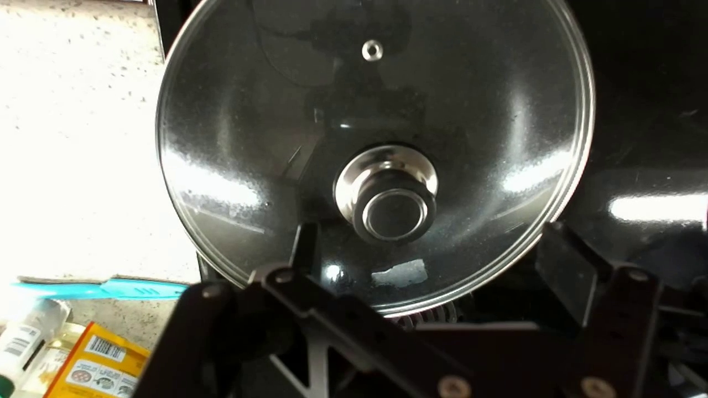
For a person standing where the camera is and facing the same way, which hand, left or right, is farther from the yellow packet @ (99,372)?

Right.

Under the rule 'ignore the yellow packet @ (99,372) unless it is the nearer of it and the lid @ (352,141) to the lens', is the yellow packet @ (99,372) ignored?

Yes.

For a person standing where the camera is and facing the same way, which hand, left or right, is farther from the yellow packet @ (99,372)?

Right.

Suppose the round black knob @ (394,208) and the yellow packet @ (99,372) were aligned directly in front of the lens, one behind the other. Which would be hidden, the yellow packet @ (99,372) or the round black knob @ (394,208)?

The yellow packet.

